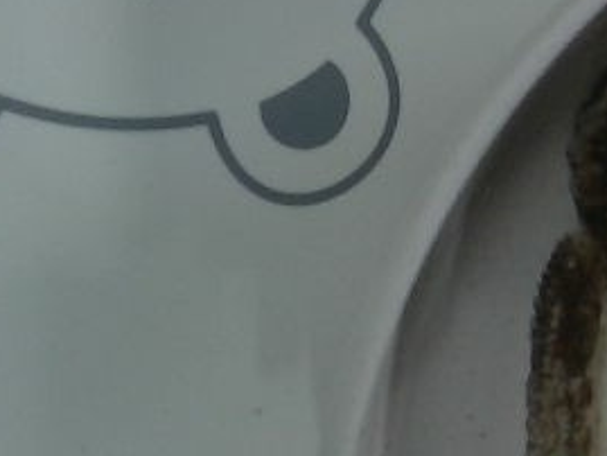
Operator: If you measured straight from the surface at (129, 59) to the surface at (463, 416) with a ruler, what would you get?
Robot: Around 0.086 meters
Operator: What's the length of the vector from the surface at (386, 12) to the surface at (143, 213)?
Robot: Around 0.057 meters
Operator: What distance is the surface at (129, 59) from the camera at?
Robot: Around 0.173 meters
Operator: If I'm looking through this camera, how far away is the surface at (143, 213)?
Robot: Around 0.178 meters
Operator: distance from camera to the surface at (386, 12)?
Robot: Around 0.189 meters
